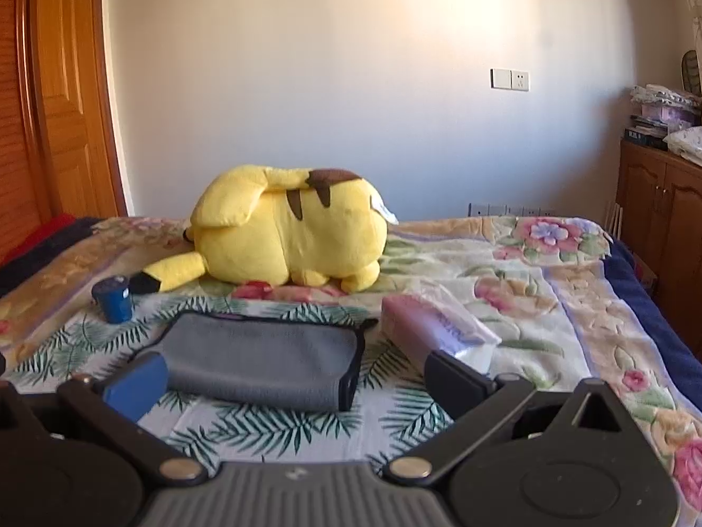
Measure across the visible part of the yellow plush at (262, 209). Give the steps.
Physical size ≈ 21.7 cm
Endpoints: (262, 167), (263, 281)
Apparent size = √((263 − 262)² + (281 − 167)²) = 114 px
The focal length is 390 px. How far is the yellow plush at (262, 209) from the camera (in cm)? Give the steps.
Distance from the camera = focal length × physical size ÷ apparent size = 390 × 21.7 ÷ 114 = 74.2 cm
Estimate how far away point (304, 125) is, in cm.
162.9
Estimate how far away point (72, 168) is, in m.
1.578
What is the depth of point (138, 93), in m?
1.743
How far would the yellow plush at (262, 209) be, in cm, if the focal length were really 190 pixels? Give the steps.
Distance from the camera = focal length × physical size ÷ apparent size = 190 × 21.7 ÷ 114 = 36.2 cm
